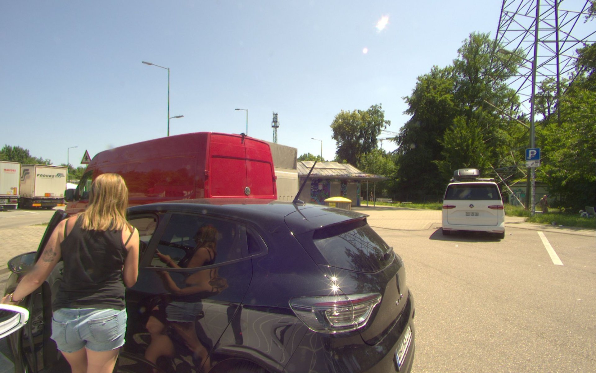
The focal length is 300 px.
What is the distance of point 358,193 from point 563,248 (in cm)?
2215

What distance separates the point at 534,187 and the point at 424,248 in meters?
32.0

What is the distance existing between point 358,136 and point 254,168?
2382 inches

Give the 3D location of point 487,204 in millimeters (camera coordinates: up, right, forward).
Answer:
(-361, 6036, 9738)

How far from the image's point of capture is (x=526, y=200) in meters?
35.8

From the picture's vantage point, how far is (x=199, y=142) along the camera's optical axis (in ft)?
16.7

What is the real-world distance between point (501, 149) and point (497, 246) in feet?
165

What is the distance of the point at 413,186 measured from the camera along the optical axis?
5410 cm

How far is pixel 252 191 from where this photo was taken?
564cm

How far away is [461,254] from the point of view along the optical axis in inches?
298

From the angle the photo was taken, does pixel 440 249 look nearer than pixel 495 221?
Yes

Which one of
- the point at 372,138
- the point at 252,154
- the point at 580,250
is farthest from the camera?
the point at 372,138

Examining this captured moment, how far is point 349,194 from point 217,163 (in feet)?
85.5

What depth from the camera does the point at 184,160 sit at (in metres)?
5.24

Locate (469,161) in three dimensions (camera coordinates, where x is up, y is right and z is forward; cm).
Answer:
(298, 1750, 3124)

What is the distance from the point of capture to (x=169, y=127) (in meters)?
27.2

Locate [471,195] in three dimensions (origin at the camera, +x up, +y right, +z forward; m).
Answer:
(-0.12, 5.74, 10.09)

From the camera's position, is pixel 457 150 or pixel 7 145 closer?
pixel 457 150

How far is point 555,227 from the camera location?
43.7 feet

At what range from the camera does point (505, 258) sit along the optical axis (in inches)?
277

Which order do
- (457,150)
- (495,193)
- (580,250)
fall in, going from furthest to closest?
(457,150) > (495,193) > (580,250)

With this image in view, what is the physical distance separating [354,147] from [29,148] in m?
73.9

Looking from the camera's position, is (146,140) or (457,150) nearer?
(146,140)
